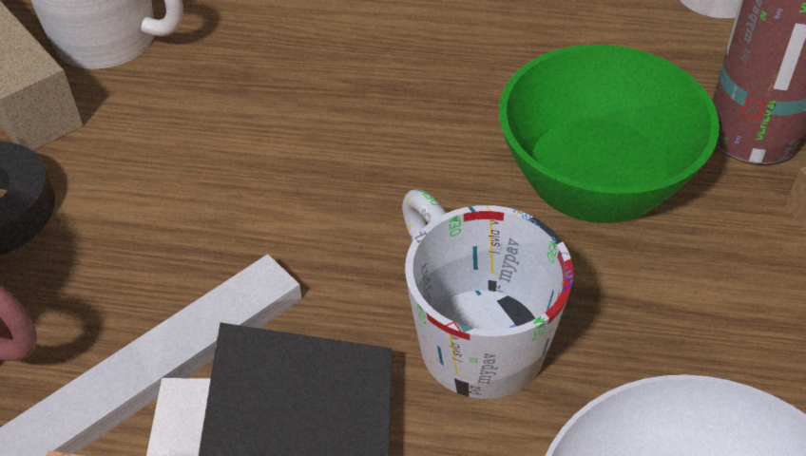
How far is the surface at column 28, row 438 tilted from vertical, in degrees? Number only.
90
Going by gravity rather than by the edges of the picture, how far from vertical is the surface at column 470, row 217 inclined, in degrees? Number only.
6
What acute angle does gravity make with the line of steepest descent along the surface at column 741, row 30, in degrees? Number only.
0
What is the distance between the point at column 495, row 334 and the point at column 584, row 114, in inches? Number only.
8
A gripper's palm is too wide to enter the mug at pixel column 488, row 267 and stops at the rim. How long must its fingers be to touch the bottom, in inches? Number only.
2
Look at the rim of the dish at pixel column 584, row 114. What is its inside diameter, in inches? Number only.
4
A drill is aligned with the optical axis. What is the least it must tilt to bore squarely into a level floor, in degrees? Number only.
41
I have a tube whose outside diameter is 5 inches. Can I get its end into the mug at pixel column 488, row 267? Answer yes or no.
no
